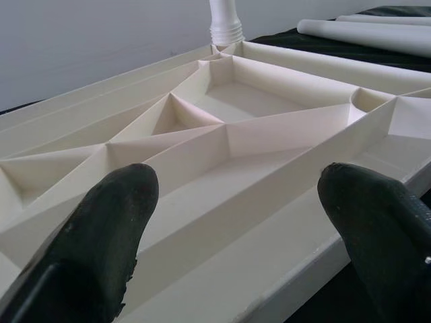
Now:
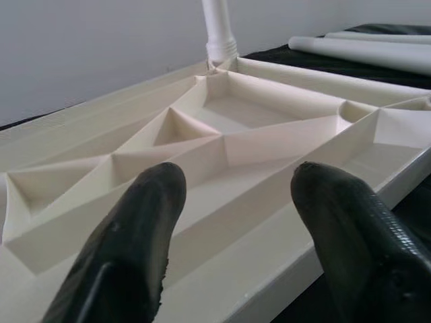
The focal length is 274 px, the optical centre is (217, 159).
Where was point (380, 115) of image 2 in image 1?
[398, 104]
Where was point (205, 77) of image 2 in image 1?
[208, 62]
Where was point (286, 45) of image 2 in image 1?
[295, 29]
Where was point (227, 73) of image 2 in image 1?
[231, 57]
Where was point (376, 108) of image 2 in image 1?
[394, 96]
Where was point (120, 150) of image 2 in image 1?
[116, 139]
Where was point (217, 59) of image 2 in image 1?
[221, 43]
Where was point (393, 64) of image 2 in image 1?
[410, 48]
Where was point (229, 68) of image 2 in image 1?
[234, 53]
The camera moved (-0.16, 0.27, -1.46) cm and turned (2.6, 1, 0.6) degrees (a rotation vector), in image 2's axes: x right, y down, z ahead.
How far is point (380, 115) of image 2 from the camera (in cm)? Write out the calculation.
Same point in image 1: (398, 104)
Lens distortion: small
Corrected for the turn = (398, 104) rotated by (-2.6, -1, -0.6) degrees = (389, 116)
Disparity in x = 389 - 380 = 9 px, too small to triangulate
Estimated depth ≈ 22.5 cm
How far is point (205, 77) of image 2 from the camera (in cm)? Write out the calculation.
Same point in image 1: (208, 62)
Lens distortion: small
Corrected for the turn = (208, 62) rotated by (-2.6, -1, -0.6) degrees = (202, 76)
Disparity in x = 202 - 205 = -3 px, too small to triangulate
Estimated depth ≈ 37.5 cm
